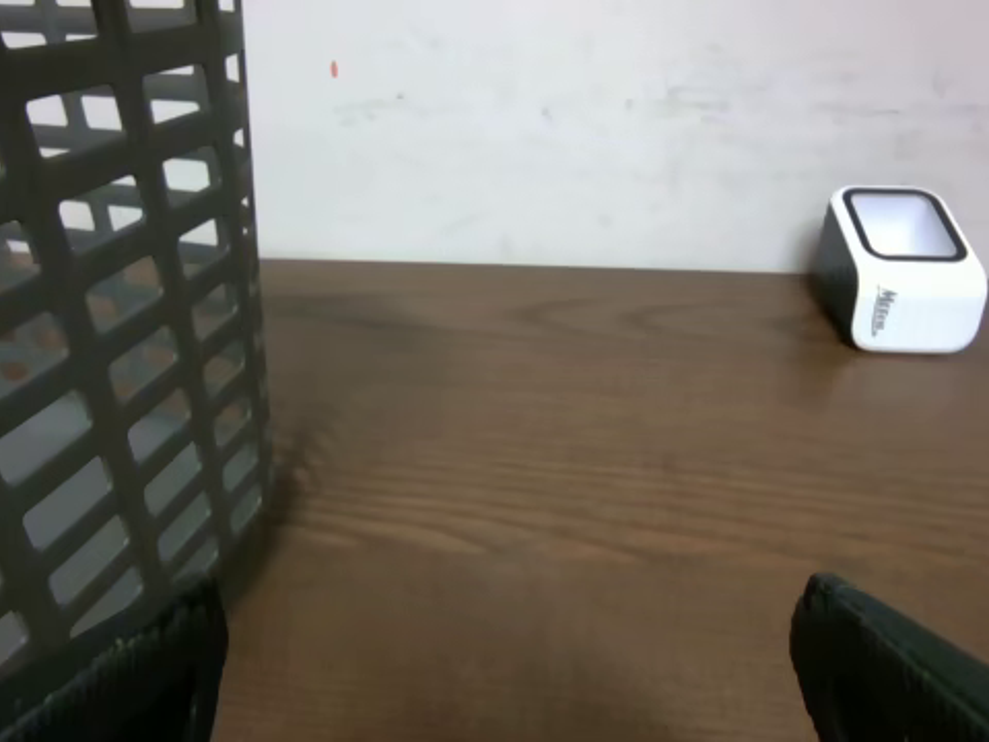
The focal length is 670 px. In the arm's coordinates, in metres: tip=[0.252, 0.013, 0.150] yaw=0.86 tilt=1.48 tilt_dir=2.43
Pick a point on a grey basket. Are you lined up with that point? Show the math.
Grey basket: at (56, 405)
Going straight down, the gripper lands: below the image
Offset right in the image ~ -0.114 m
Offset up in the image ~ 0.076 m
Image right, in the arm's axes = (cos(yaw), sin(yaw)) = (cos(0.86), sin(0.86)) = (0.652, 0.758)
Image up, in the arm's axes = (-sin(yaw), cos(yaw)) = (-0.758, 0.652)
Move = offset right * image right + offset up * image up = -0.114 * (0.652, 0.758) + 0.076 * (-0.758, 0.652) = (-0.132, -0.037) m
Goal = tip + move = (0.252, 0.013) + (-0.132, -0.037) = (0.120, -0.024) m
Distance to move = sqrt((-0.132)**2 + (-0.037)**2) = 0.137 m
Lined up (within 0.02 m)? 0.137 >= 0.02, so no
